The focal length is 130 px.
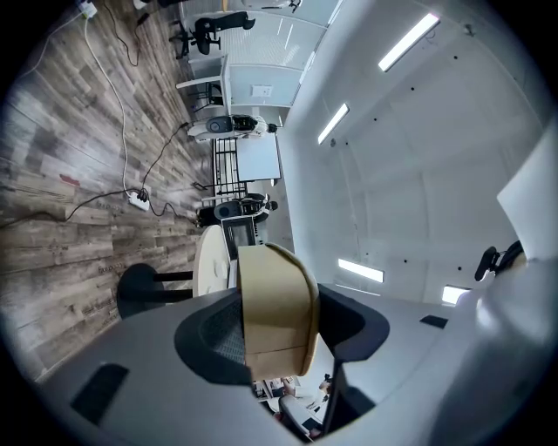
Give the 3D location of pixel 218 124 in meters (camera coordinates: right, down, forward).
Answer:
(-1.071, -1.702, 1.854)

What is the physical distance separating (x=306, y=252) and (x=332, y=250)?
90.6 centimetres

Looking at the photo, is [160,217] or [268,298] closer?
[268,298]

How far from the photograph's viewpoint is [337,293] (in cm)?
7.2

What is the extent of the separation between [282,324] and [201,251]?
0.581 m

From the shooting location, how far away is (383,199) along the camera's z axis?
2.426 m

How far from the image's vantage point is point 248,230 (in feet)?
3.396

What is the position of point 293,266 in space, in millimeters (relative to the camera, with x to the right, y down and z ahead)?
(9, 31, 89)

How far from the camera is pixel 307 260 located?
3.850m

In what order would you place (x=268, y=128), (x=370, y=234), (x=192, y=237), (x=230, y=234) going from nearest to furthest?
(x=230, y=234) < (x=192, y=237) < (x=268, y=128) < (x=370, y=234)

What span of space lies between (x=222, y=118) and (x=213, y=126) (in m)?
0.216

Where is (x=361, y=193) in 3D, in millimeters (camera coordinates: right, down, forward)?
(2072, -713, 3006)

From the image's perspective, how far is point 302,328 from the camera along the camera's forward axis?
2.89 inches

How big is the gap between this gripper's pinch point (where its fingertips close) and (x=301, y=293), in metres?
0.034

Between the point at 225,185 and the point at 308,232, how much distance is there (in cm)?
282.3

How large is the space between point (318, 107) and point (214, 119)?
9.651 feet

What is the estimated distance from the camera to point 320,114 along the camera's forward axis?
10.474ft

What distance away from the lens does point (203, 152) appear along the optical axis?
2695 millimetres

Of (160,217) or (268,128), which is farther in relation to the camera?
(268,128)

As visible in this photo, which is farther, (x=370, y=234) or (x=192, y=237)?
(x=370, y=234)

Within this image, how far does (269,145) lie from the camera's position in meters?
2.652

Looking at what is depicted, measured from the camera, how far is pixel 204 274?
50.4 cm

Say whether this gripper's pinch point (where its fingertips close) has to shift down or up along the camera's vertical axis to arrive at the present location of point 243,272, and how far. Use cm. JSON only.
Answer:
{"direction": "up", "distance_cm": 2.0}

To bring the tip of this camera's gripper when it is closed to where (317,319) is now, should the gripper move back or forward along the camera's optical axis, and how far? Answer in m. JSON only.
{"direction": "back", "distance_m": 0.036}

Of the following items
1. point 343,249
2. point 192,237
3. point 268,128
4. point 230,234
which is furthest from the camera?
point 343,249

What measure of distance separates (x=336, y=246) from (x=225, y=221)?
12.712 feet

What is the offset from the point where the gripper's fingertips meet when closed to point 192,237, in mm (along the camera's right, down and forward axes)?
(-1390, 194, 1732)
